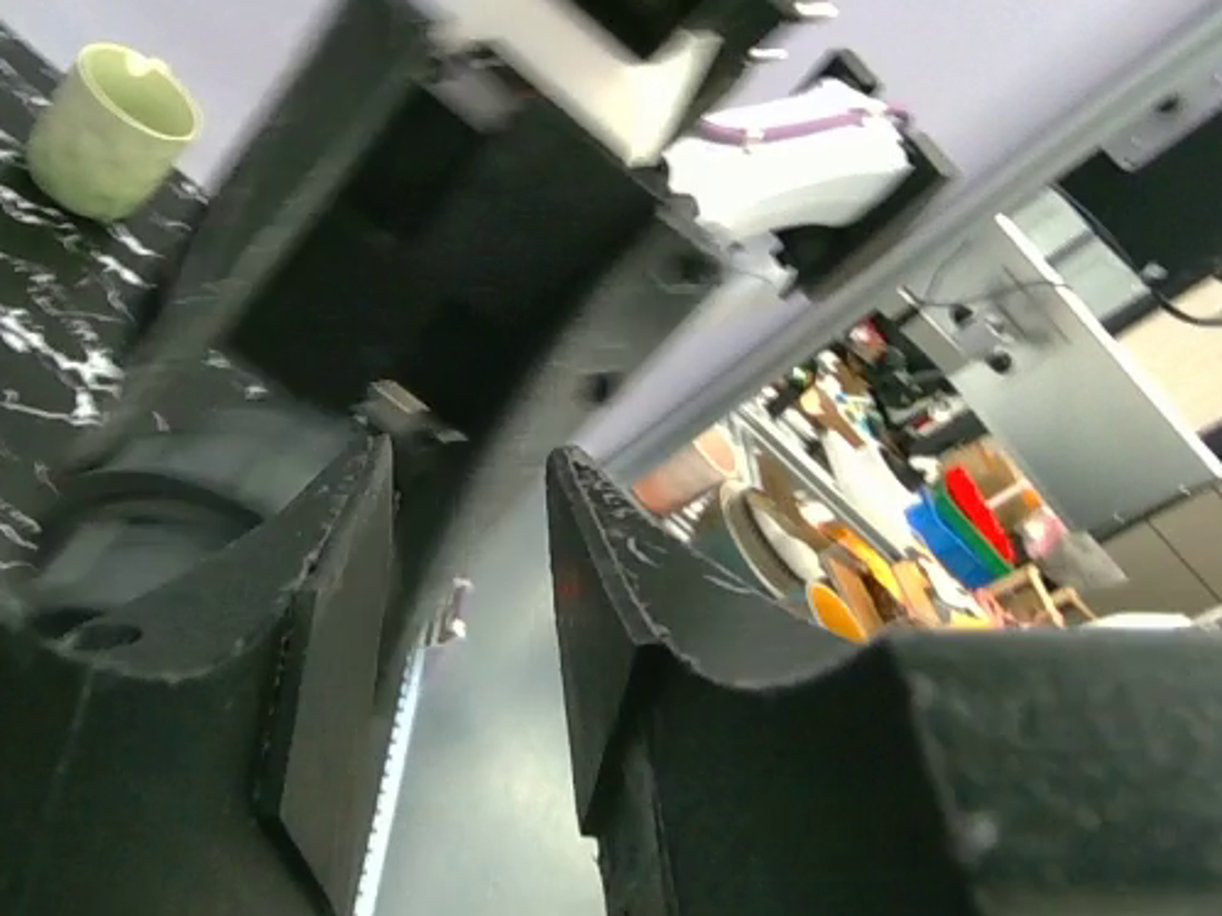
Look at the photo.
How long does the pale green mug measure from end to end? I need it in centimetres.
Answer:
12.1 centimetres
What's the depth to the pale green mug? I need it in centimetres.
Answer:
59.8 centimetres
